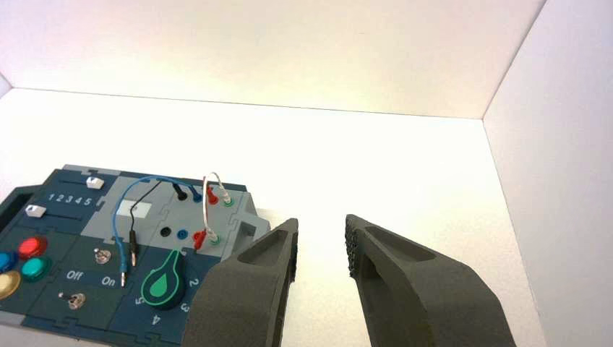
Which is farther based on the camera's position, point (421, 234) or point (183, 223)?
point (421, 234)

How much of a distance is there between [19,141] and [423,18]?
82.9 cm

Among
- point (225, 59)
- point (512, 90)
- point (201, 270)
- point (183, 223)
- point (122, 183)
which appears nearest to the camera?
point (201, 270)

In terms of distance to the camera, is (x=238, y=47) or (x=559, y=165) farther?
(x=238, y=47)

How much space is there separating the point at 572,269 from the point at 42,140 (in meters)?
0.93

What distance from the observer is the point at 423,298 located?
7.2 centimetres

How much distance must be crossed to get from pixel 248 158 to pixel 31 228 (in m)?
0.33

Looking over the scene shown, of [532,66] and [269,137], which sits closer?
[532,66]

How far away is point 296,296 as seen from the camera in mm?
430

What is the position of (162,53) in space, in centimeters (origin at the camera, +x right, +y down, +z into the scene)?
(-28.8, -24.0, 61.8)

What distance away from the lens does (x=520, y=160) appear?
479 millimetres

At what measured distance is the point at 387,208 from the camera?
50.9cm

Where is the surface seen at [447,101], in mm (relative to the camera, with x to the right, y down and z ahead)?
(282, -140, 609)

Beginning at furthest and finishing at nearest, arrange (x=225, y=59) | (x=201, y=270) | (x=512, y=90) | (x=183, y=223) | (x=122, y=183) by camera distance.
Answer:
(x=225, y=59), (x=512, y=90), (x=122, y=183), (x=183, y=223), (x=201, y=270)

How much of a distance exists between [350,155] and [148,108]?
1.524ft

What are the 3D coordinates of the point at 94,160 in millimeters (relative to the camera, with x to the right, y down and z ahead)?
(-415, -22, 601)

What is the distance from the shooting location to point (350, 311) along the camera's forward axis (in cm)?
41.5

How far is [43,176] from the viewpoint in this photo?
581mm

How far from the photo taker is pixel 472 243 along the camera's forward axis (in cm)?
46.7

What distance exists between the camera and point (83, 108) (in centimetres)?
70.1

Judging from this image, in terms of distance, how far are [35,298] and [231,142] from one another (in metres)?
0.37

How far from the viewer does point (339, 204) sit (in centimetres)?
51.8

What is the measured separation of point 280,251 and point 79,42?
76.0cm
